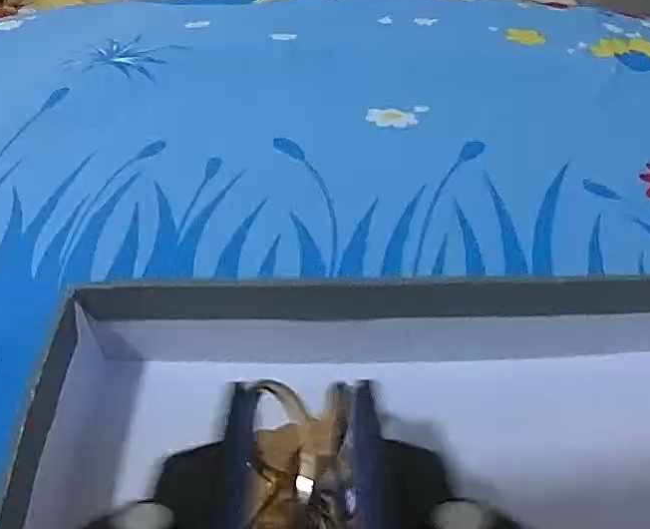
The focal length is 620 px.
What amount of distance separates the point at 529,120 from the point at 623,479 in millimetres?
163

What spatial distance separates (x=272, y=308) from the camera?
0.495 feet

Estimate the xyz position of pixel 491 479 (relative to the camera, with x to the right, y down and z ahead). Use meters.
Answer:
(0.041, 0.053, 0.142)

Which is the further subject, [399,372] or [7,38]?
[7,38]

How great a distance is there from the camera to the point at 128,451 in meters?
0.146

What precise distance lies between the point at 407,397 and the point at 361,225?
0.237 feet

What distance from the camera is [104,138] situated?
23.7cm

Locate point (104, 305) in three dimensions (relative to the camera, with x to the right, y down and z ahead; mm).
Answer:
(-56, 11, 149)

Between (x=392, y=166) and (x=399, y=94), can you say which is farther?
(x=399, y=94)

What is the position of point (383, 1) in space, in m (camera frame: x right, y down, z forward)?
(0.034, -0.147, 0.323)

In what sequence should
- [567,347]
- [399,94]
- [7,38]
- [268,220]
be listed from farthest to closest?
[7,38], [399,94], [268,220], [567,347]

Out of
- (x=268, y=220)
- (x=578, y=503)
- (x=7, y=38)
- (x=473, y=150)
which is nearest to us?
(x=578, y=503)

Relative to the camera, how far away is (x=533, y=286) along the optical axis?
5.85 inches

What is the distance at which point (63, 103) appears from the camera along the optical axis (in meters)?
0.251

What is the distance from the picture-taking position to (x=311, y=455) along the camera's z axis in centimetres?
12.2

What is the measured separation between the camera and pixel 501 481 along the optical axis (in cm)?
14.1

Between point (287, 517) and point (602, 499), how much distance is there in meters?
0.079

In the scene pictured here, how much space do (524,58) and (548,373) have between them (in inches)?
7.31

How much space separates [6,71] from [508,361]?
270mm

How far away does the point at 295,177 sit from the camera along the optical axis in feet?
0.743

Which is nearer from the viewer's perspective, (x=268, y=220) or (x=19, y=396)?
(x=19, y=396)

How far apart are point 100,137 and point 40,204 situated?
0.134ft

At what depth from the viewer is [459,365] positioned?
162 mm
